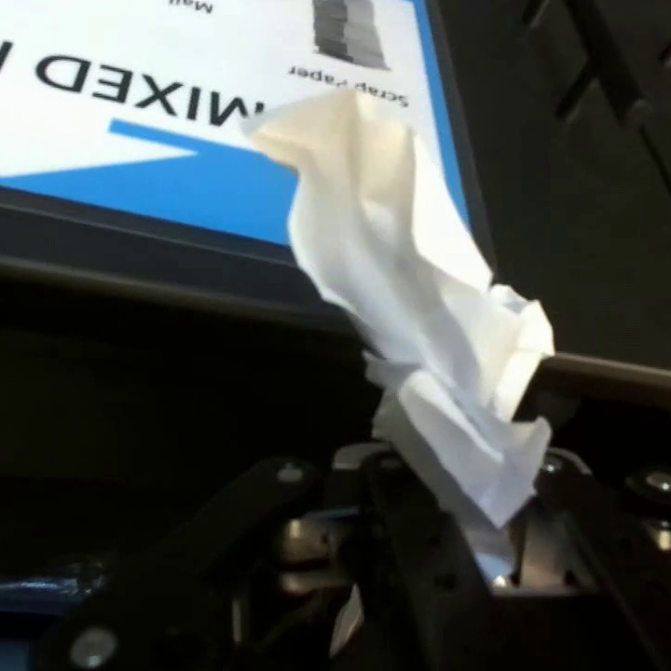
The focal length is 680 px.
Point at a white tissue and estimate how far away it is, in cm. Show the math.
Location: (458, 338)
Edge pixels: (333, 93), (520, 506)
Size in the image = sqrt((520 - 333)**2 + (506 - 93)**2) = 453 px
Real size ~ 8.5 cm
Depth = focal length * real size / size in the image = 680 * 8.5 / 453 = 12.8 cm
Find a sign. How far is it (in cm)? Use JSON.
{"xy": [77, 101], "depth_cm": 20.6}
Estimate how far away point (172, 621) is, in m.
0.087
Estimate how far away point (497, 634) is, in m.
0.076
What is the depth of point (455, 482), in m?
0.125
